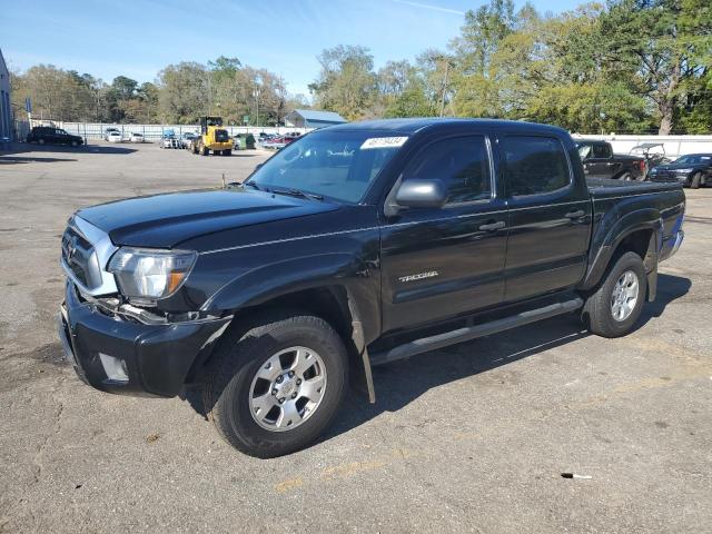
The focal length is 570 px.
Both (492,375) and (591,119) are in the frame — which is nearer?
(492,375)

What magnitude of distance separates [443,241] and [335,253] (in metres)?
0.86

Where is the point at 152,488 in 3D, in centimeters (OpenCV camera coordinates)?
(-104, 114, 292)

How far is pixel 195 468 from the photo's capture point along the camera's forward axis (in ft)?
10.2

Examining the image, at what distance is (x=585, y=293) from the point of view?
517cm

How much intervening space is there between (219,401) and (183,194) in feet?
5.54

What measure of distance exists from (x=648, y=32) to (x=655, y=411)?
1625 inches

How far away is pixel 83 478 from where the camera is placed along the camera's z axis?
2982mm

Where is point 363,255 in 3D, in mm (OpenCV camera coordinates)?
(42, -69, 3346)

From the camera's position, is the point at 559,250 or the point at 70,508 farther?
the point at 559,250

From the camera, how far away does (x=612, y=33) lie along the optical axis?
38938 mm

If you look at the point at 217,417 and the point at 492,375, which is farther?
the point at 492,375

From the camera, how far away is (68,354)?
10.6 feet

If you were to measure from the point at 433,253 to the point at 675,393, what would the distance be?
219cm

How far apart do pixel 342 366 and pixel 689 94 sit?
151ft

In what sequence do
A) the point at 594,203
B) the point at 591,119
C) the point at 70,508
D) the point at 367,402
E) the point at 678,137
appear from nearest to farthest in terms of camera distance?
the point at 70,508 < the point at 367,402 < the point at 594,203 < the point at 678,137 < the point at 591,119

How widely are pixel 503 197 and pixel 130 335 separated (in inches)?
105

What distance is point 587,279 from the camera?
4930 mm

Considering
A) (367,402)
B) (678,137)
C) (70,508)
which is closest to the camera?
(70,508)

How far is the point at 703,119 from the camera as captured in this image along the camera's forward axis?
4228 cm

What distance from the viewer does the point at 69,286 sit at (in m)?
3.51

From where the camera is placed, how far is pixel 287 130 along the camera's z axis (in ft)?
256

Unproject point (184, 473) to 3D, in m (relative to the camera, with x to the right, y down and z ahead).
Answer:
(-0.93, 1.11, 3.07)
